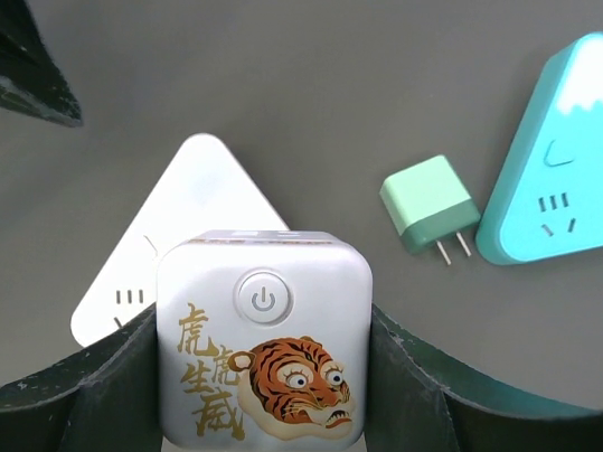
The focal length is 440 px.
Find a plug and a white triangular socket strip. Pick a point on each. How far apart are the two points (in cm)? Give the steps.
Plug: at (425, 196), depth: about 24.6 cm
White triangular socket strip: at (204, 192), depth: about 23.8 cm
Difference in the image plane: about 12.3 cm
Depth difference = 24.6 - 23.8 = 0.8 cm
Straight-line distance = sqrt(difference in the image plane^2 + depth difference^2) = sqrt(12.3^2 + 0.8^2) = 12.3 cm
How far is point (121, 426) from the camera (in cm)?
9.3
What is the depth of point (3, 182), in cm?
29.0
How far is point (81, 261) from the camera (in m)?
0.274
